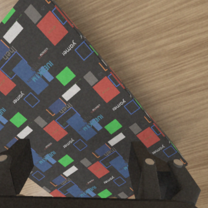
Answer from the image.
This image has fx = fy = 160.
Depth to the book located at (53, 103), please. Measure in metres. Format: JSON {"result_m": 0.134}
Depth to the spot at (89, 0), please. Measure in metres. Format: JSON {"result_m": 0.130}
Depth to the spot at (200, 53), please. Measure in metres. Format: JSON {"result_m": 0.150}
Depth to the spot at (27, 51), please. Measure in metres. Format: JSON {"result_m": 0.117}
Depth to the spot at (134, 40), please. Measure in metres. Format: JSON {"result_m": 0.143}
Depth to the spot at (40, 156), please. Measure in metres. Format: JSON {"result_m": 0.155}
